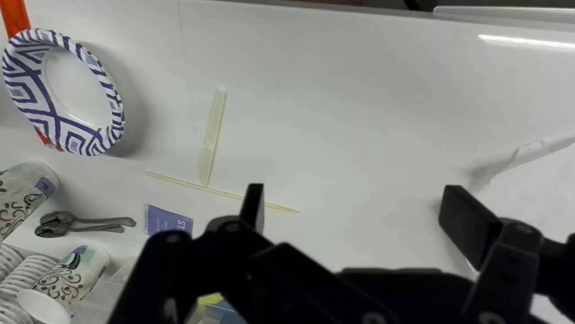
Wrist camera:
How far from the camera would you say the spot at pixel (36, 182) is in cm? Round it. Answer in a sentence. The spot at pixel (36, 182) sits about 48 centimetres away.
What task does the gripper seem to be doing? It seems to be reaching over a white surface to handle disposable tableware.
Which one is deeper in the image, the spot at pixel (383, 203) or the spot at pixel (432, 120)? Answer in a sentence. The spot at pixel (383, 203) sits farther back.
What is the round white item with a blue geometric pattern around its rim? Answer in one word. Plate
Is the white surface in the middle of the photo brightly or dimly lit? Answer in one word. Brightly
